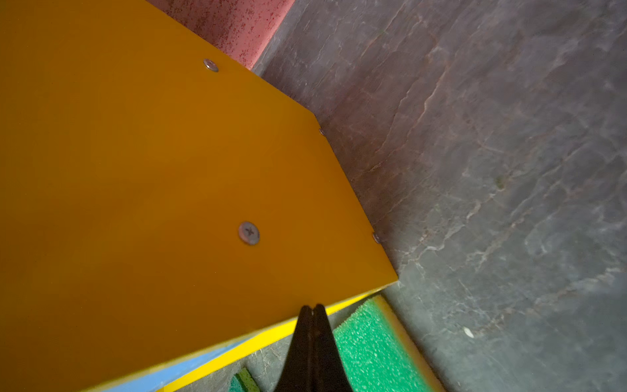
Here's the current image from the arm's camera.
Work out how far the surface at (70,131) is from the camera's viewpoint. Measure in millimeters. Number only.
72
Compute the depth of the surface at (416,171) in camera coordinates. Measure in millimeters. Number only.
191
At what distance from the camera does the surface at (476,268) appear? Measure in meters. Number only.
0.158
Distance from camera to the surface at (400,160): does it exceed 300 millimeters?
No.
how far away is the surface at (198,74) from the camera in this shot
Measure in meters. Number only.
0.139
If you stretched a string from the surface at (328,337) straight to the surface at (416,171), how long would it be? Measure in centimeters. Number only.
15.6
